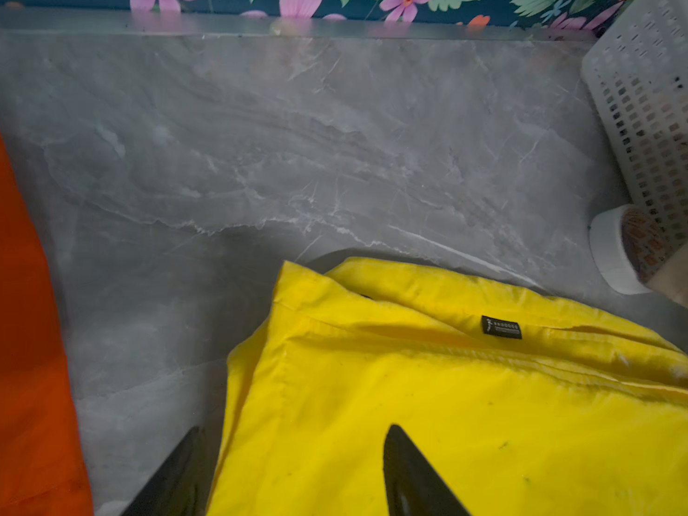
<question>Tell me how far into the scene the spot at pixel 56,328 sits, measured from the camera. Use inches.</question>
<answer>5.7</answer>
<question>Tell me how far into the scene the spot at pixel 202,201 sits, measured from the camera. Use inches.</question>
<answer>8.1</answer>
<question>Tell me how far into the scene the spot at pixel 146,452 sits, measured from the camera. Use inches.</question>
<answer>6.3</answer>
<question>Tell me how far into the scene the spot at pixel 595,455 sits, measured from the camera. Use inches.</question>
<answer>11.1</answer>
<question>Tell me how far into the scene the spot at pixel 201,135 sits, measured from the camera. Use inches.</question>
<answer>8.5</answer>
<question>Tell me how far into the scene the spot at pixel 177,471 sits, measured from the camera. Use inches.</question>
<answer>2.6</answer>
